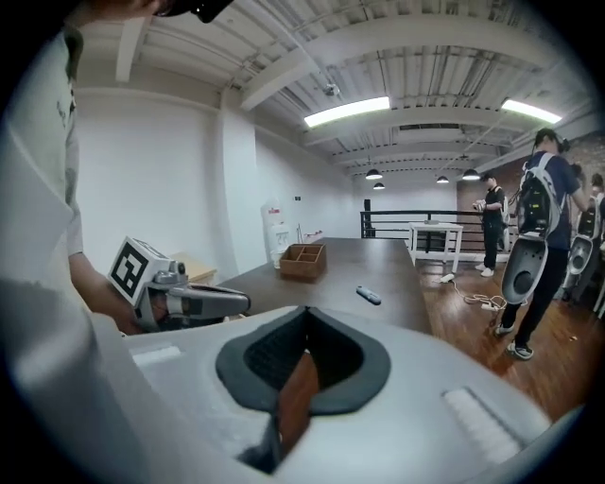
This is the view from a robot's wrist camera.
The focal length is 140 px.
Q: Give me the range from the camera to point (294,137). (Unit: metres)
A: 2.670
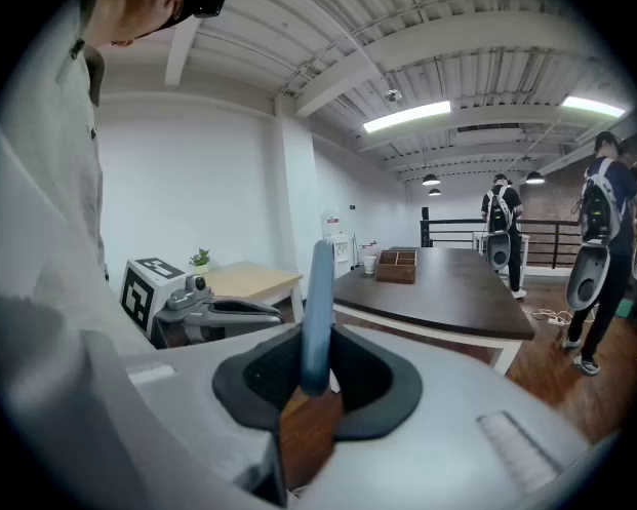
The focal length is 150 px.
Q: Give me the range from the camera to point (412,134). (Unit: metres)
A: 2.183
